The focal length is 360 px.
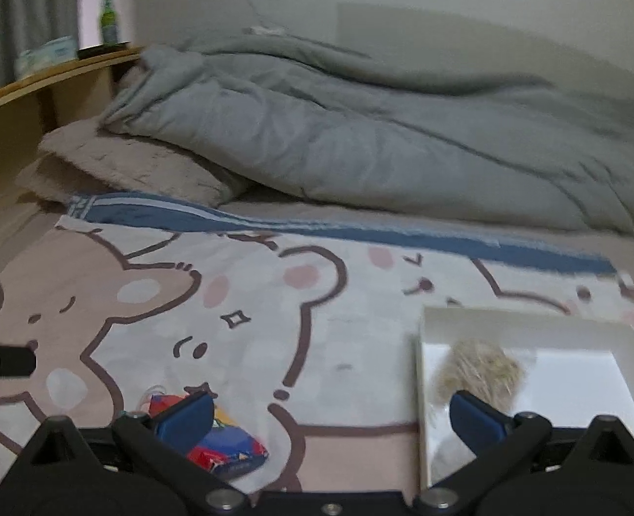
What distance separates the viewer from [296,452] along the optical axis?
265mm

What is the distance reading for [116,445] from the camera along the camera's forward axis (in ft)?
0.237

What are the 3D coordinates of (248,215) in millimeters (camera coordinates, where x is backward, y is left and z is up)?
(-656, 125, 79)

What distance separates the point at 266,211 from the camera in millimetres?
661

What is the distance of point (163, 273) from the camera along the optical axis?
47.3 cm

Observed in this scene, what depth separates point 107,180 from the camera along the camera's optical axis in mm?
575

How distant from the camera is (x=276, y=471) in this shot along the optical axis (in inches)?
9.84

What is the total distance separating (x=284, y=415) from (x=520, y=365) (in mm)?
230

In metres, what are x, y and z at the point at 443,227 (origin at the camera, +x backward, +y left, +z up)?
(-0.596, -0.213, 0.056)

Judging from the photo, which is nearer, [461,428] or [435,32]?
[461,428]

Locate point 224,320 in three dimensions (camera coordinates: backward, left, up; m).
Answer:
(-0.403, 0.105, -0.070)

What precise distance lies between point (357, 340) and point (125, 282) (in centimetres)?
32.8

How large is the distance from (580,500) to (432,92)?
94.5cm

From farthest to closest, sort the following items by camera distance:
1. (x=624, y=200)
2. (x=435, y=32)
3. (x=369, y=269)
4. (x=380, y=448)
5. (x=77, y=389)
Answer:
(x=435, y=32)
(x=624, y=200)
(x=369, y=269)
(x=77, y=389)
(x=380, y=448)

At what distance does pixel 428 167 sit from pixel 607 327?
0.402 metres

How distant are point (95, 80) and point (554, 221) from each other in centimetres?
117.8

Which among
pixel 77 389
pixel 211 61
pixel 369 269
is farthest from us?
pixel 211 61

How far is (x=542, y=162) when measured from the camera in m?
0.589

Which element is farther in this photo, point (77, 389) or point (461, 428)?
point (77, 389)

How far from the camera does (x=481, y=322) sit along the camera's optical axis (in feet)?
1.127

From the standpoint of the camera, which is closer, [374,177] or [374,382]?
[374,382]

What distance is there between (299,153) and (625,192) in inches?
26.37

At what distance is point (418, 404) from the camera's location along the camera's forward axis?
30.0cm
